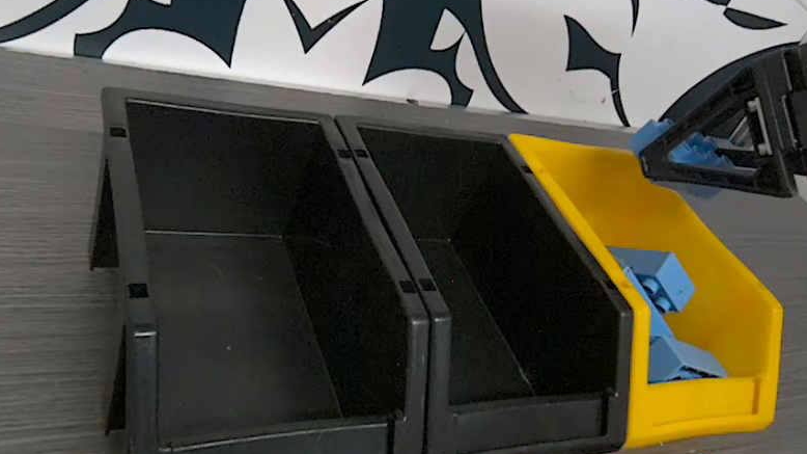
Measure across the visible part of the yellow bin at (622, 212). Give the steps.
Actual size ~ 18.5 cm
Opposite edges: (618, 150), (726, 432)
Size in the image = sqrt((726 - 618)**2 + (432 - 150)**2) = 302 px
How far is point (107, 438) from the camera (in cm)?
29.7
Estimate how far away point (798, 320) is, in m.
0.582
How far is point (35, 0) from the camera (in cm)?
49.1
